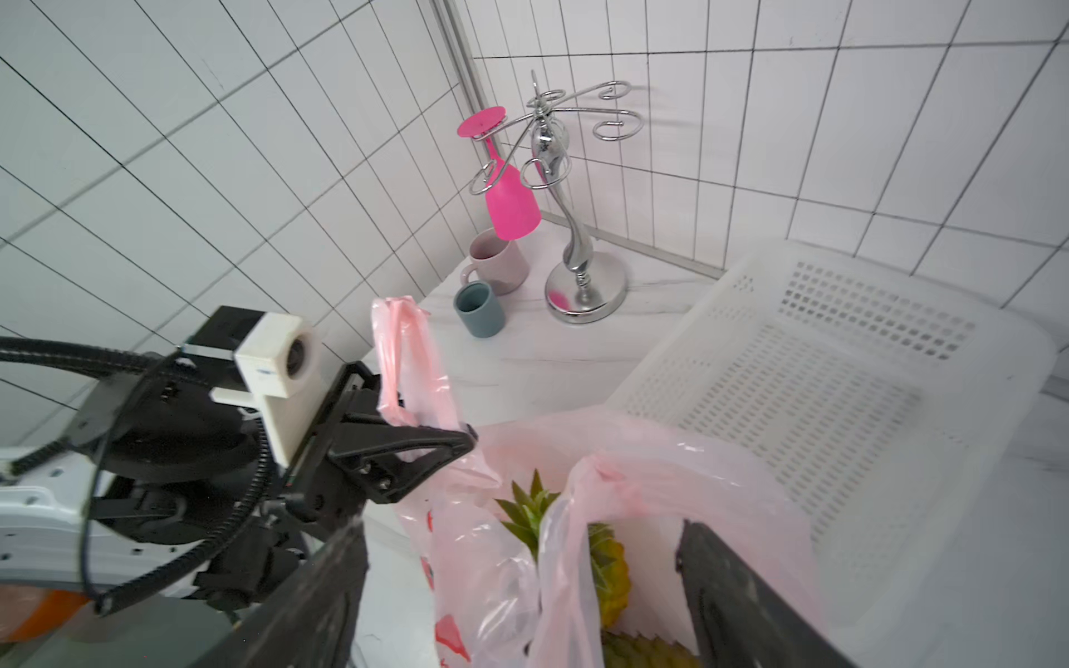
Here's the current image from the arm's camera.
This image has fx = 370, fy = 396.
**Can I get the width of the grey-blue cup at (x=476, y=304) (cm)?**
6.9 centimetres.

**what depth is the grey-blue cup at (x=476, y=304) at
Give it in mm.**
693 millimetres.

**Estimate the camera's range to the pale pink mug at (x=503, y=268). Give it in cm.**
70.6 centimetres.

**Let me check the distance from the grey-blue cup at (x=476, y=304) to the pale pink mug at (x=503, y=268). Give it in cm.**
8.2 centimetres.

